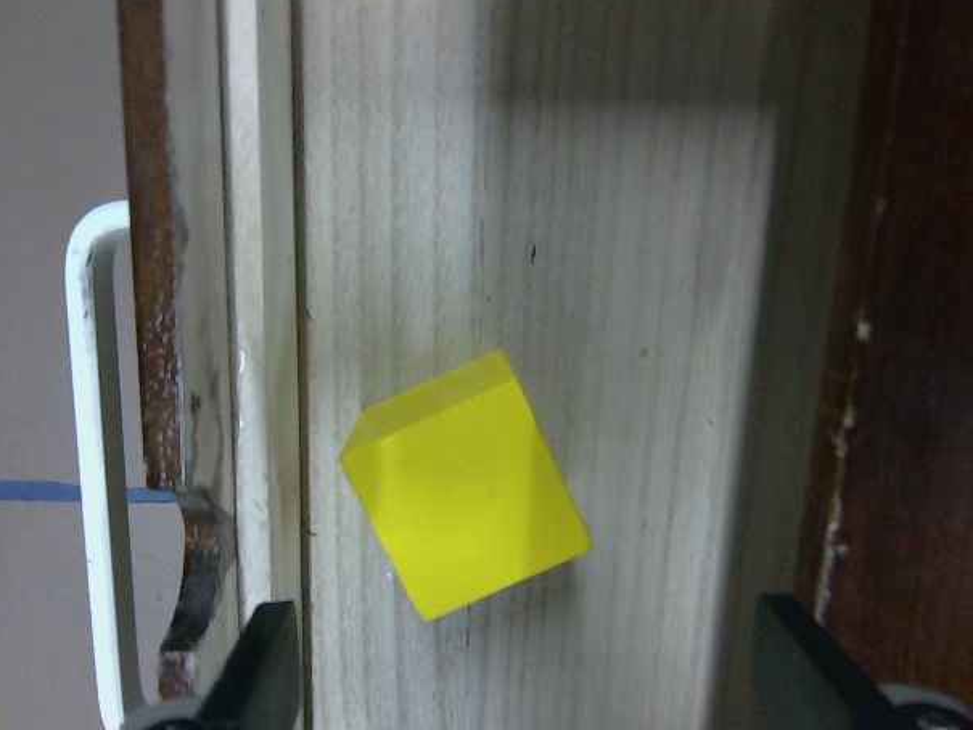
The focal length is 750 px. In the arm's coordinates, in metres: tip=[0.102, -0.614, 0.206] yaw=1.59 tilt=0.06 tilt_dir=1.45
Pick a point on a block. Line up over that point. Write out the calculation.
Block: pixel (449, 465)
Going straight down, the gripper lands at: (504, 557)
Offset right in the picture ≈ -0.014 m
Offset up in the picture ≈ 0.025 m
Picture right, in the arm's axes = (cos(yaw), sin(yaw)) = (cos(1.59), sin(1.59)) = (-0.019, 1.000)
Picture up, in the arm's axes = (-sin(yaw), cos(yaw)) = (-1.000, -0.019)
Move = offset right × picture right + offset up × picture up = -0.014 × (-0.019, 1.000) + 0.025 × (-1.000, -0.019) = (-0.025, -0.014) m
Target = tip + move = (0.102, -0.614) + (-0.025, -0.014) = (0.077, -0.628) m
Length of the move = √((-0.025)² + (-0.014)²) = 0.029 m
Lined up already (within 0.02 m)? 0.029 ≥ 0.02, so no
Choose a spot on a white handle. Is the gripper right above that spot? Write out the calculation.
White handle: pixel (95, 238)
Going straight down, the gripper lands at: (504, 557)
Offset right in the picture ≈ -0.101 m
Offset up in the picture ≈ 0.084 m
Picture right, in the arm's axes = (cos(yaw), sin(yaw)) = (cos(1.59), sin(1.59)) = (-0.019, 1.000)
Picture up, in the arm's axes = (-sin(yaw), cos(yaw)) = (-1.000, -0.019)
Move = offset right × picture right + offset up × picture up = -0.101 × (-0.019, 1.000) + 0.084 × (-1.000, -0.019) = (-0.082, -0.103) m
Target = tip + move = (0.102, -0.614) + (-0.082, -0.103) = (0.020, -0.717) m
Length of the move = √((-0.082)² + (-0.103)²) = 0.132 m
Lined up (within 0.02 m)? 0.132 ≥ 0.02, so no
